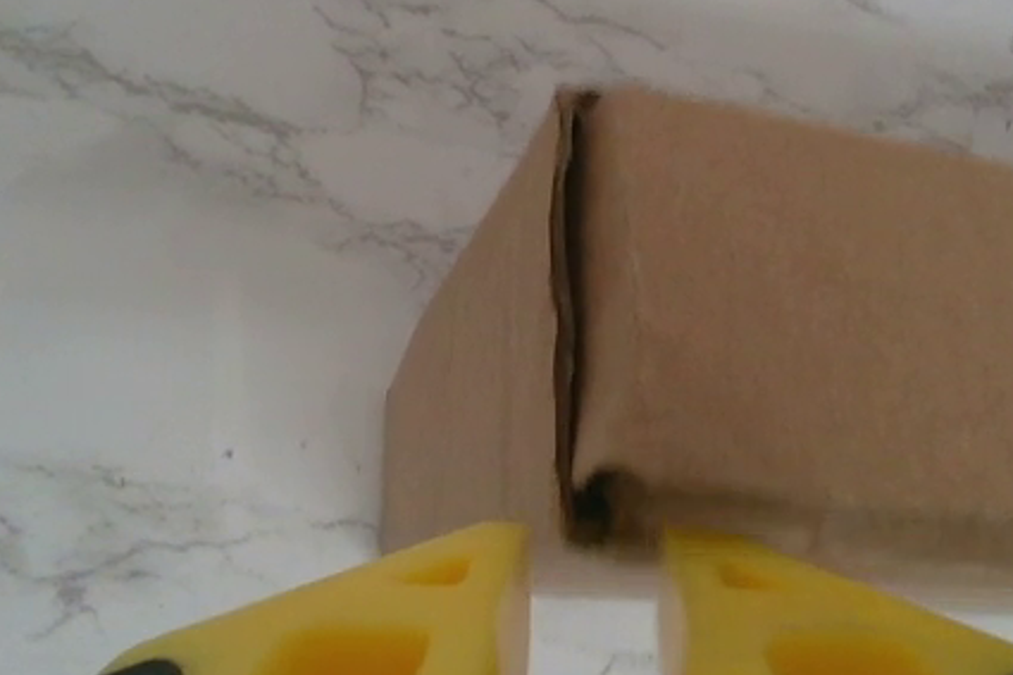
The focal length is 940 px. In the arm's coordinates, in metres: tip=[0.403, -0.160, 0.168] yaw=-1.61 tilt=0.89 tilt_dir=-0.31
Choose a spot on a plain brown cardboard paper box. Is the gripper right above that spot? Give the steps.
Plain brown cardboard paper box: at (825, 344)
Where the gripper would land: (597, 573)
Gap right in the image ≈ 0.024 m
Gap up in the image ≈ 0.025 m
Image right, in the arm's axes = (cos(yaw), sin(yaw)) = (cos(-1.61), sin(-1.61)) = (-0.039, -0.999)
Image up, in the arm's axes = (-sin(yaw), cos(yaw)) = (0.999, -0.039)
Move = gap right × image right + gap up × image up = 0.024 × (-0.039, -0.999) + 0.025 × (0.999, -0.039) = (0.024, -0.025) m
Goal = tip + move = (0.403, -0.160) + (0.024, -0.025) = (0.427, -0.185) m
Distance to move = √(0.024² + (-0.025)²) = 0.035 m
Lined up (within 0.02 m)? 0.035 ≥ 0.02, so no
